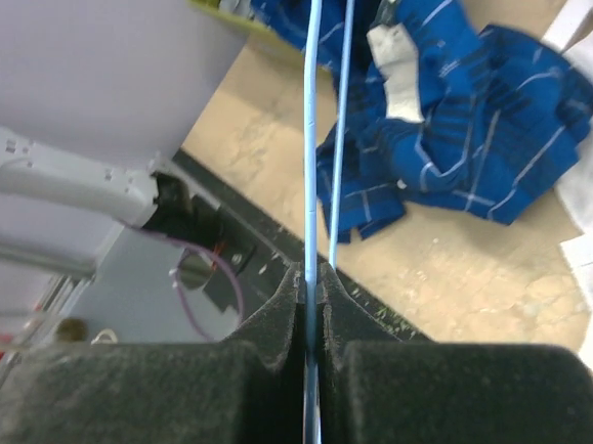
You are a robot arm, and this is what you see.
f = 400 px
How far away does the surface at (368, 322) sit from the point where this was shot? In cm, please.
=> 8.7 cm
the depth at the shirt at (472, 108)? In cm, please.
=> 29.9 cm
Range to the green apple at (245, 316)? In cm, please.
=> I can't answer that: there isn't a green apple in the photo.
